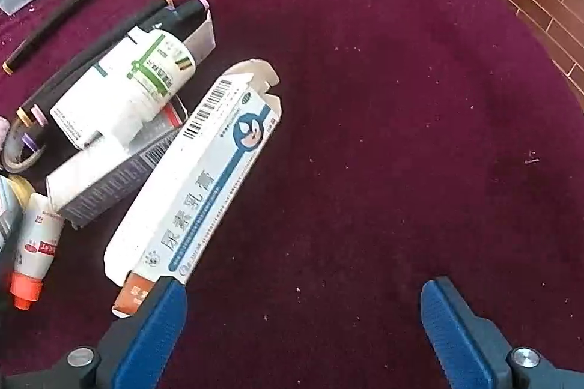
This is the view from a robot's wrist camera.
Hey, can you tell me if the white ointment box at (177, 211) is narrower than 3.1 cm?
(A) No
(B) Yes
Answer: A
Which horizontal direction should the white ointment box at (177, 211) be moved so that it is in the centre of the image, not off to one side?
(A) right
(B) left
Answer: A
